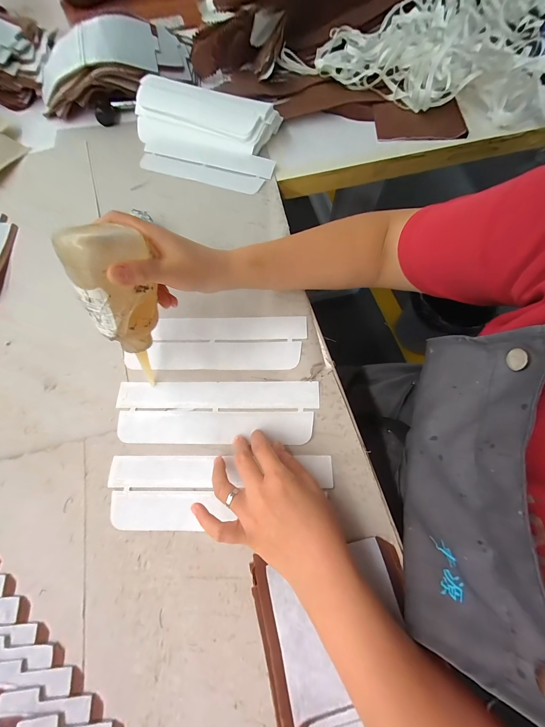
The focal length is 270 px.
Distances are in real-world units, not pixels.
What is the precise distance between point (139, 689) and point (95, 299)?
329mm

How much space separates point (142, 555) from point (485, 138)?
29.95 inches

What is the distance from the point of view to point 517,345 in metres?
0.17

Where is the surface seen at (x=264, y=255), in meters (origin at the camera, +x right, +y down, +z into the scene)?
(-0.009, -0.121, 0.297)

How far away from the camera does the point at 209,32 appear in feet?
1.50

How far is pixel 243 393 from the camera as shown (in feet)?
1.00

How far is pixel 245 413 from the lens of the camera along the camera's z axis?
29.8 centimetres

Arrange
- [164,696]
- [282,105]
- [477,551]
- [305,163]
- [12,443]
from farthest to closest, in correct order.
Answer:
[282,105]
[305,163]
[12,443]
[164,696]
[477,551]

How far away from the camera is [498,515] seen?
0.524ft

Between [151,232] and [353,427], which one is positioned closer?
[151,232]

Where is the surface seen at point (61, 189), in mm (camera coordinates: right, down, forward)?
(-345, -285, 435)

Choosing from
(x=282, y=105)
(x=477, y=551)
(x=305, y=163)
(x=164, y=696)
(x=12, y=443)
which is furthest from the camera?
(x=282, y=105)

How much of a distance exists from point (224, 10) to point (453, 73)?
0.47 meters

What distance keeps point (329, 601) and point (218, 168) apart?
566mm

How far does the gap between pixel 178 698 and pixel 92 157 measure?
0.70 meters

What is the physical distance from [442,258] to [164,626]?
1.357 ft

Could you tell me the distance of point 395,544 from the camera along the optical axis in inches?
9.75

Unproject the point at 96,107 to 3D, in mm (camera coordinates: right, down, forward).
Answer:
(-308, -447, 465)

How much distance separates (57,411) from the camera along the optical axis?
0.30 metres

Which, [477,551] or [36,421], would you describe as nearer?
[477,551]

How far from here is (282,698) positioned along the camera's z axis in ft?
0.70

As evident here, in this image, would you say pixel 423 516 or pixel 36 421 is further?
pixel 36 421

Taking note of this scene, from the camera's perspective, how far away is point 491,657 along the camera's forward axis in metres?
0.16
